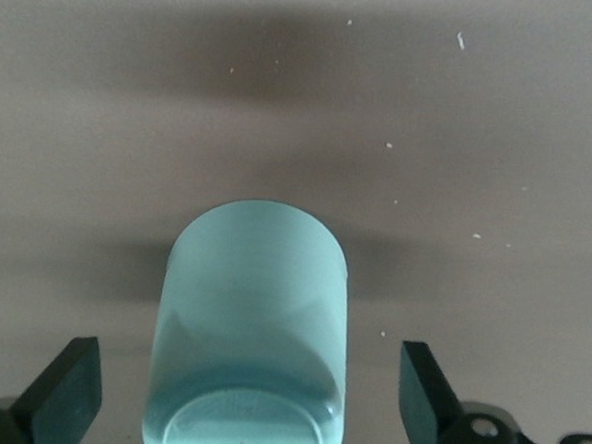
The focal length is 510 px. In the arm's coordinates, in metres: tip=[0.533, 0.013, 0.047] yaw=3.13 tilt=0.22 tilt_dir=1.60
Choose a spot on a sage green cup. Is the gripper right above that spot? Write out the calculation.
Sage green cup: at (251, 357)
Where the gripper would land: (255, 353)
Offset right in the picture ≈ 0.001 m
Offset up in the picture ≈ 0.021 m
Picture right, in the arm's axes = (cos(yaw), sin(yaw)) = (cos(3.13), sin(3.13)) = (-1.000, 0.012)
Picture up, in the arm's axes = (-sin(yaw), cos(yaw)) = (-0.012, -1.000)
Move = offset right × picture right + offset up × picture up = 0.001 × (-1.000, 0.012) + 0.021 × (-0.012, -1.000) = (-0.001, -0.021) m
Target = tip + move = (0.533, 0.013) + (-0.001, -0.021) = (0.532, -0.008) m
Length of the move = √((-0.001)² + (-0.021)²) = 0.021 m
Lined up (within 0.02 m)? 0.021 ≥ 0.02, so no
